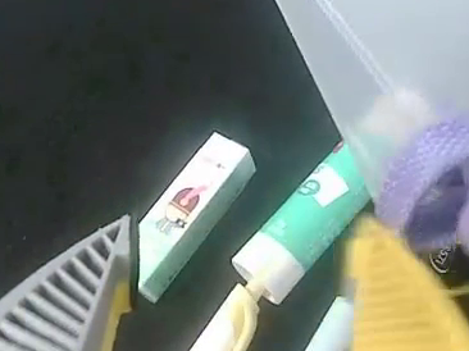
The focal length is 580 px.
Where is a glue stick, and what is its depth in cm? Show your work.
Pixel: (331, 195)
Endpoints: (285, 202), (330, 244)
Apparent span = sqrt((330 - 285)^2 + (244 - 202)^2) = 62 px
Real span ≈ 1.9 cm
Distance from the camera = focal length * real span / apparent span = 580 * 1.9 / 62 = 17.8 cm
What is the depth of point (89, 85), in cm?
26.9
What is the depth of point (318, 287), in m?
0.186
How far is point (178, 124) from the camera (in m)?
0.241
